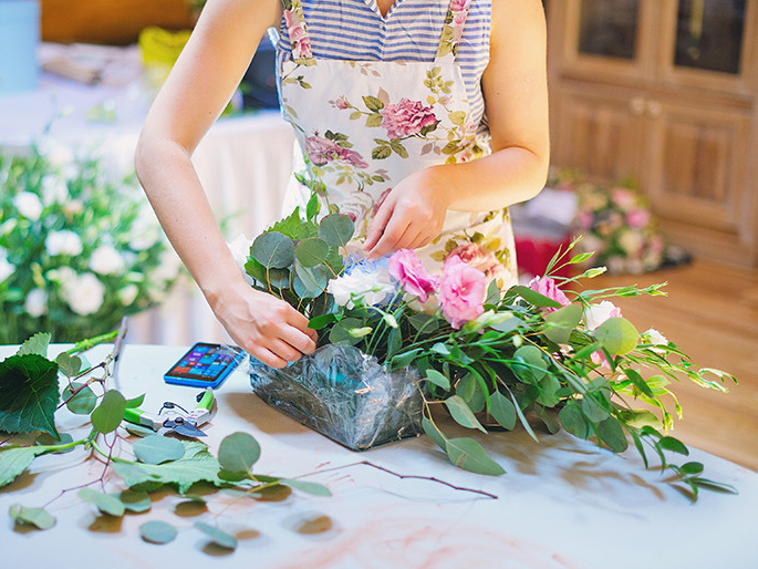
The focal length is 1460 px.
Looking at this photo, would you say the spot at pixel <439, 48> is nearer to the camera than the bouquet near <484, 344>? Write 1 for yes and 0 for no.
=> 0
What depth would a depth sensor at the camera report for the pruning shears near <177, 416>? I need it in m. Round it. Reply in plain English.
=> The photo places the pruning shears near <177, 416> at a depth of 2.1 m.
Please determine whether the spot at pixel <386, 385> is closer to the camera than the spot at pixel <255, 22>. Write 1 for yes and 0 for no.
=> 1
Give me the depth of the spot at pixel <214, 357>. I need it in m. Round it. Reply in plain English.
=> Relative to the camera, the spot at pixel <214, 357> sits at a depth of 2.3 m.
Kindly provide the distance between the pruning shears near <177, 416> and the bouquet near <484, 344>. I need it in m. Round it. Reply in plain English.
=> The real-world distance between the pruning shears near <177, 416> and the bouquet near <484, 344> is approximately 0.4 m.
